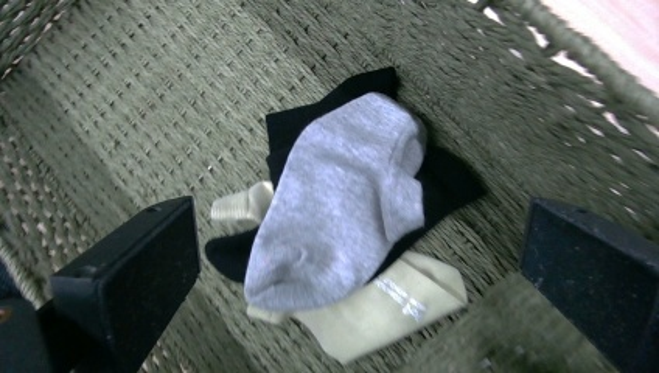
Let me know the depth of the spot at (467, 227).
It's roughly 21.0 cm from the lens.
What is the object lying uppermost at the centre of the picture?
It is a grey sock.
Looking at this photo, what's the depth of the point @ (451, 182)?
Maybe 20.3 cm.
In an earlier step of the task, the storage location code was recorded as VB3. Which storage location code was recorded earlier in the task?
VB3
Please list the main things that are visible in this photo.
Socks, a woven basket, gripper jaws
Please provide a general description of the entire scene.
A small pile of socks in grey, black and cream lies inside a woven greyish-green basket. The grey sock rests on top, with the black and cream ones partly visible beneath it. Two dark gripper jaws appear at the left and right sides of the view.
